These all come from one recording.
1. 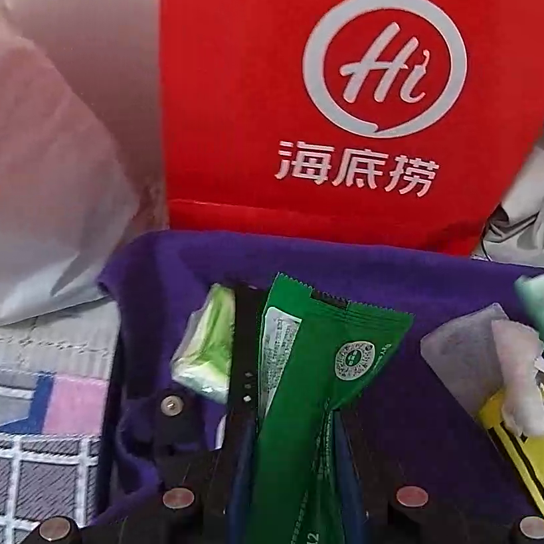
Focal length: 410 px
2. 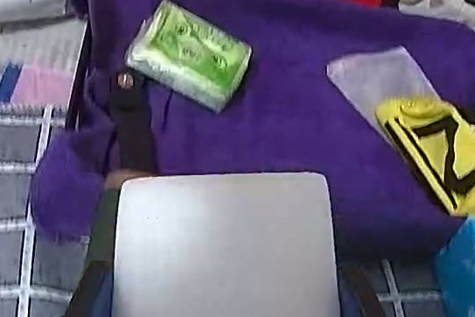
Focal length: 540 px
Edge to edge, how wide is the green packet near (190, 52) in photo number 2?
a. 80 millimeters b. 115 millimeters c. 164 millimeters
a. 80 millimeters
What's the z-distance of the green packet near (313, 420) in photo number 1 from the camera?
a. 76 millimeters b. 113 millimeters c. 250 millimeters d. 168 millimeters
b. 113 millimeters
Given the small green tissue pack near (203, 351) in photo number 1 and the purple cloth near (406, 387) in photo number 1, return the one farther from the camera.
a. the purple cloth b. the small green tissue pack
a. the purple cloth
